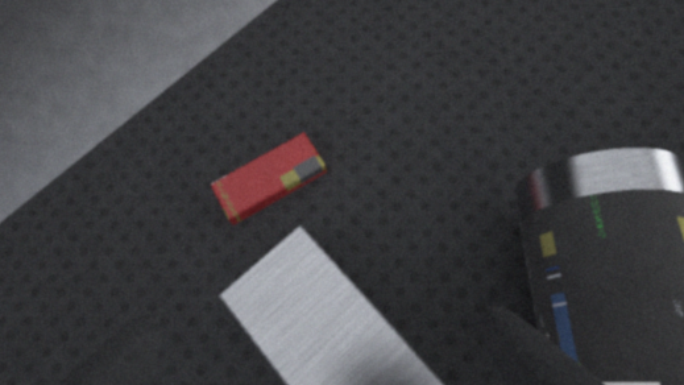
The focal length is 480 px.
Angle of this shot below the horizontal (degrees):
68
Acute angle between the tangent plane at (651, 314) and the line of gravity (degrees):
78
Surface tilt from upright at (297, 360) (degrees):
90
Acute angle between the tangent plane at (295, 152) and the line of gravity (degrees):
90
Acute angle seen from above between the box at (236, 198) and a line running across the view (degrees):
30
